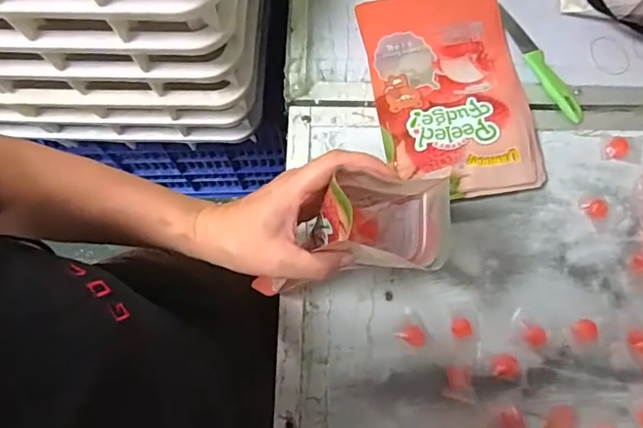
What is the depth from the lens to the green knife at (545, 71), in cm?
61.5
